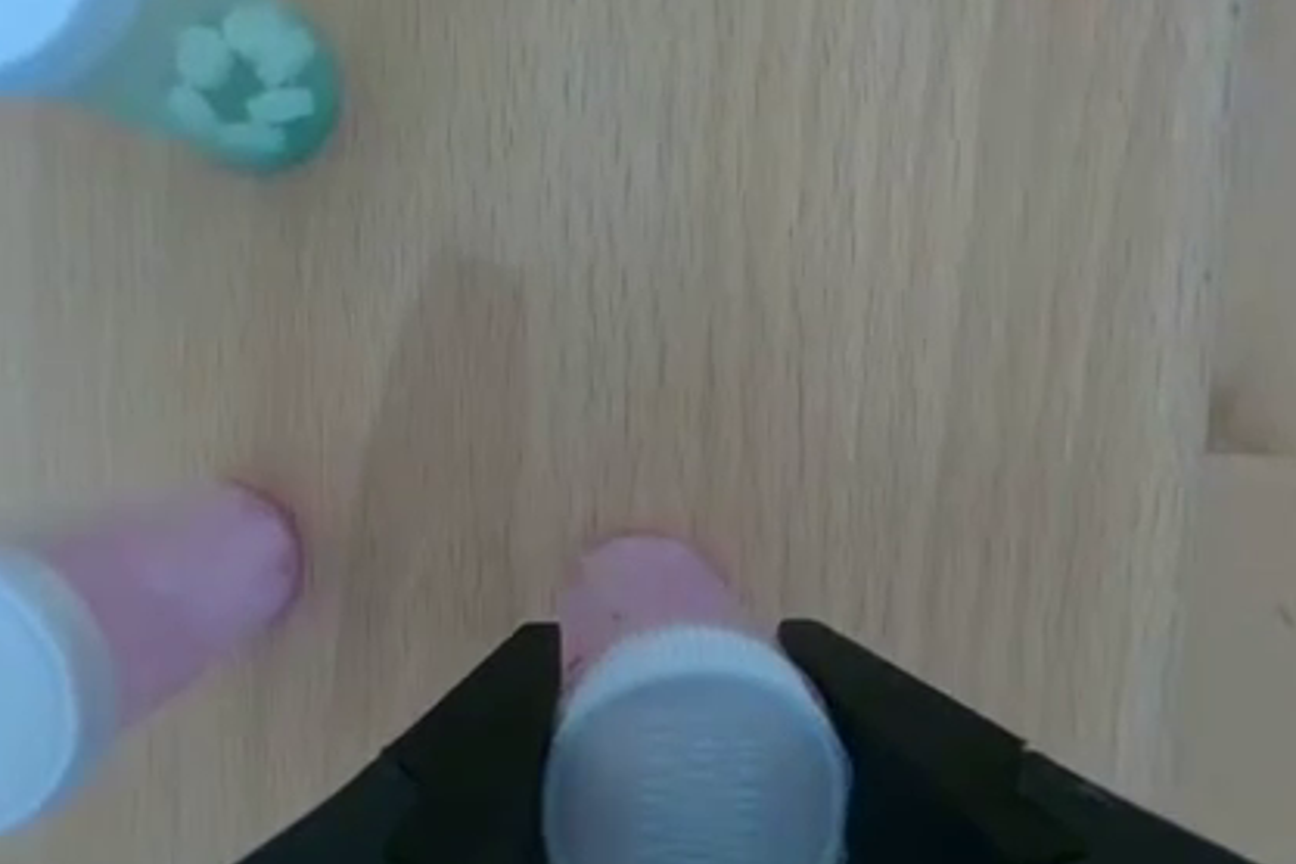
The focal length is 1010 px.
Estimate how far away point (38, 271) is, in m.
0.146
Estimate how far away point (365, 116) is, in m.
0.138
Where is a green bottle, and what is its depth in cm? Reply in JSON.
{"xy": [107, 17], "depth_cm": 8.1}
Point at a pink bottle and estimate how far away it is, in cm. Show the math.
Location: (672, 759)
Endpoints: (554, 739), (848, 766)
Span in the image = sqrt((848 - 554)^2 + (766 - 739)^2) = 295 px
Actual span ≈ 2.4 cm
Depth = focal length * actual span / span in the image = 1010 * 2.4 / 295 = 8.2 cm
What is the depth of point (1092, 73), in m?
0.130
